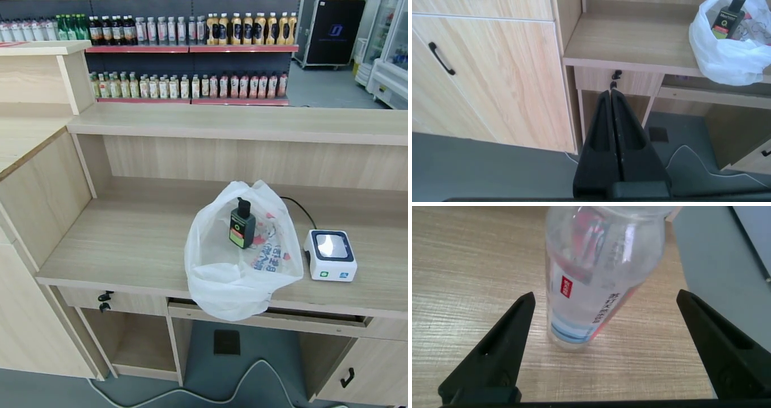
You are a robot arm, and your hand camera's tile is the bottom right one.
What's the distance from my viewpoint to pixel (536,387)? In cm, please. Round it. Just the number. 20
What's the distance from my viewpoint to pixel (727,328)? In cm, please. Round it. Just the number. 8
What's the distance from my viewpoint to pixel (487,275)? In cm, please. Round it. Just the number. 24
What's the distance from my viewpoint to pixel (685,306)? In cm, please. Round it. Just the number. 11
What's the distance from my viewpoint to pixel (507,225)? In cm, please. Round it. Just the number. 27
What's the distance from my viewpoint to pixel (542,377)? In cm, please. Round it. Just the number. 20
